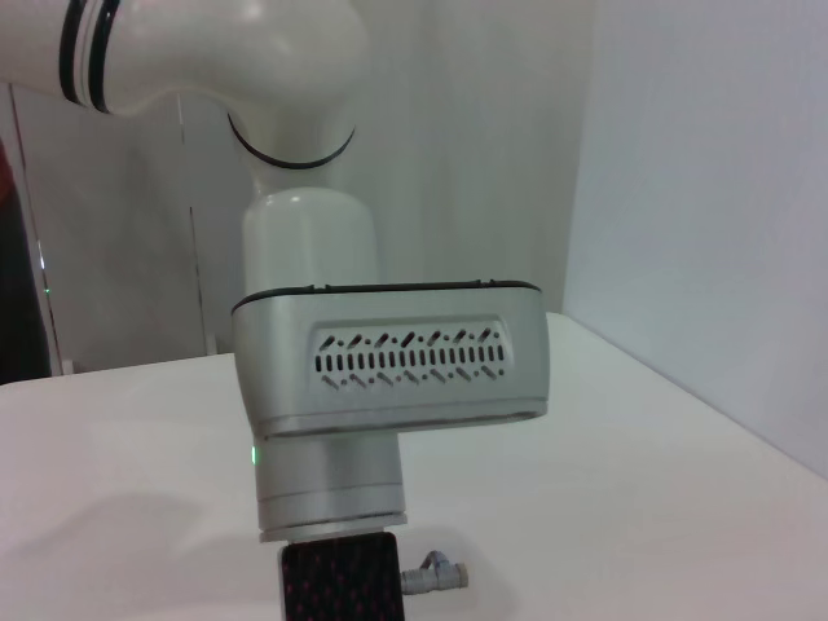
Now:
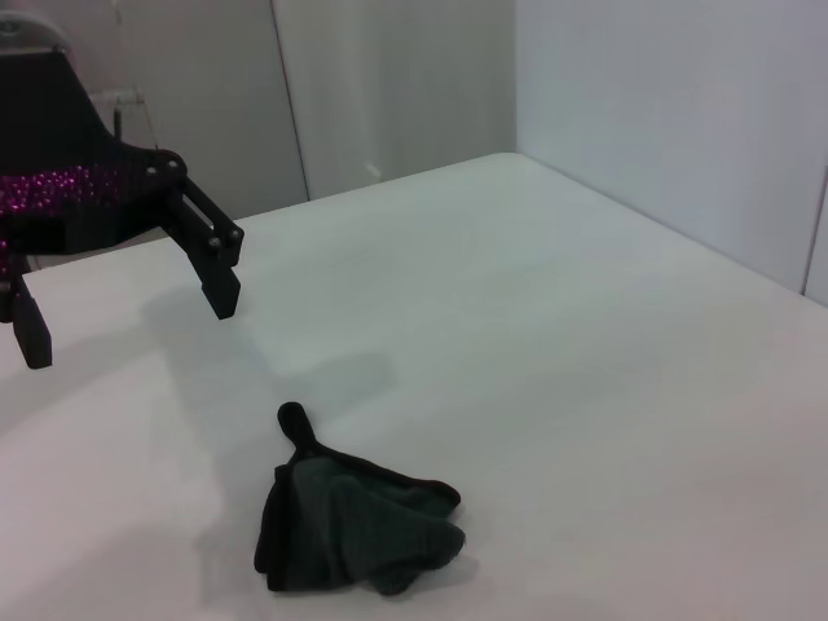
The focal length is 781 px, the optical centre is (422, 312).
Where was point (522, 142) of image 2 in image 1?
[568, 304]
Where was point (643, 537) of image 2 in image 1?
out of view
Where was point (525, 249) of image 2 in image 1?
[571, 412]
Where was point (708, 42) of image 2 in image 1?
[771, 238]
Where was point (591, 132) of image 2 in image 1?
[642, 305]
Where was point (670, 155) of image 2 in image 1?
[723, 339]
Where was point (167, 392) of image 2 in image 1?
[201, 519]
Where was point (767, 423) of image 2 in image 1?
out of view
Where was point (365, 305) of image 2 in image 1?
[408, 451]
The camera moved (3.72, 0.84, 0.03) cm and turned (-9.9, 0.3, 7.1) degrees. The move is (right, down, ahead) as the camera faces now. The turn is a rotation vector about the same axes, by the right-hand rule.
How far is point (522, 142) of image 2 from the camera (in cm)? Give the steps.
Same point in image 1: (568, 304)
Lens distortion: small
With the camera's turn undone = (568, 304) rotated by (9.9, -0.3, -7.1) degrees = (556, 150)
Disparity in x = 556 - 522 = 34 px
Pixels from centre = 556 - 422 = 134 px
Depth = (focal length * move right - pixels from centre * move ahead) / disparity = (781 * 3.72 - 134 * 0.03) / 34 = (2905.32 - 4.02) / 34 = 2901.3 / 34 = 85.3 cm
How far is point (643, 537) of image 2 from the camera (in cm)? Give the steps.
Same point in image 1: out of view, so can't triangulate
Depth by eye: about 39.2 cm
